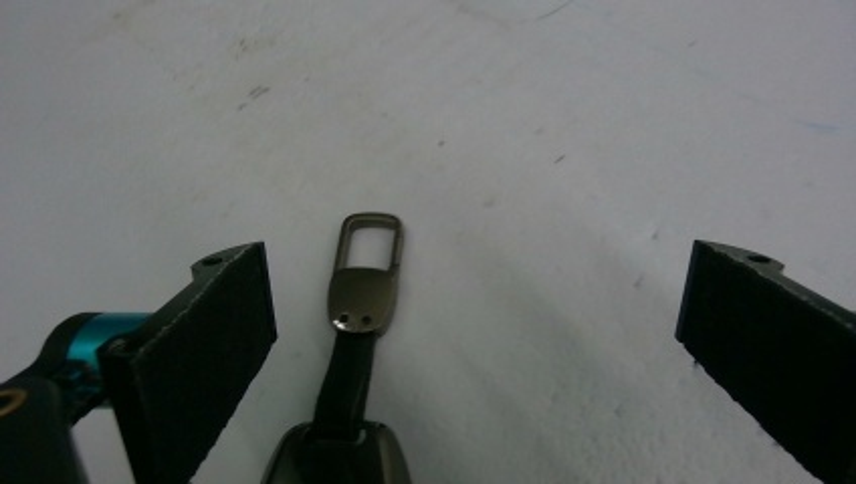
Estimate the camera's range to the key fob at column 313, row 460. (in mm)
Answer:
109 mm.
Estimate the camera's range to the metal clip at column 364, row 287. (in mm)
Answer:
136 mm.
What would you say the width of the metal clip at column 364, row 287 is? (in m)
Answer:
0.021 m.
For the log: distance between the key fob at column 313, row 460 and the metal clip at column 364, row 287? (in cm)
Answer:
5.0 cm.
